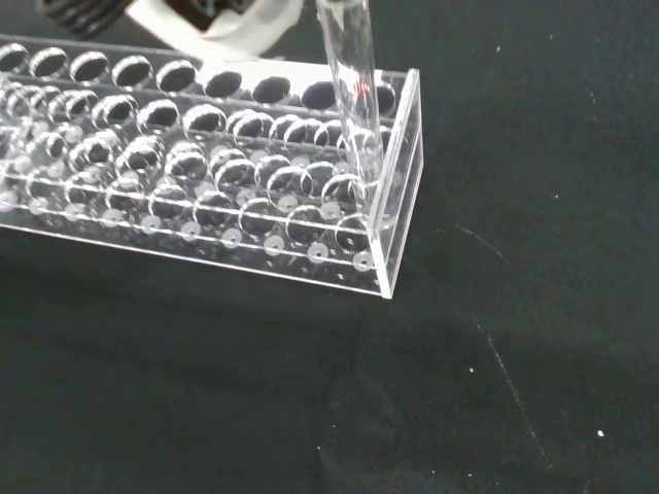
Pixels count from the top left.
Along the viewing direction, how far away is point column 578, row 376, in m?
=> around 0.275 meters
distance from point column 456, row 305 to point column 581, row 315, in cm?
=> around 5.5 centimeters
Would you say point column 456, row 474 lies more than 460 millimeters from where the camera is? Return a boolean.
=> false
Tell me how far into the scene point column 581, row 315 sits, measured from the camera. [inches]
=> around 11.3 inches
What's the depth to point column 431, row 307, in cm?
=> around 29.9 centimeters
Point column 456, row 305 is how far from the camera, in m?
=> around 0.297 meters
